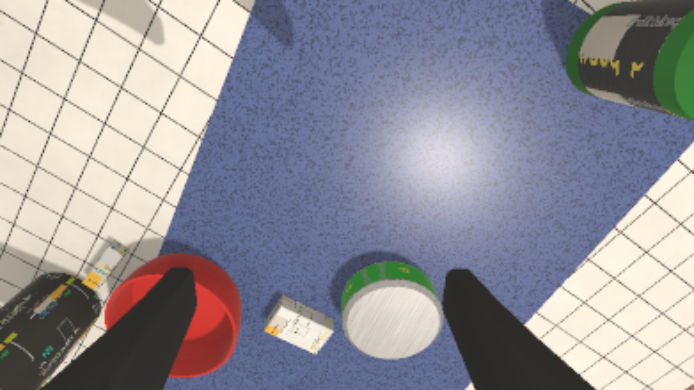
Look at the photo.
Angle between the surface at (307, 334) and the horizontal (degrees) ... 0
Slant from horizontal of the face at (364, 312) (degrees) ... 0
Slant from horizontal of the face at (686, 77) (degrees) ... 57
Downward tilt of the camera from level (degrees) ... 67
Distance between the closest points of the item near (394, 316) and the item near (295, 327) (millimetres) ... 12
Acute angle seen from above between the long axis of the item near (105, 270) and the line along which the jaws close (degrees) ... 50
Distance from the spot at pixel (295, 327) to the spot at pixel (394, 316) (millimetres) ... 91
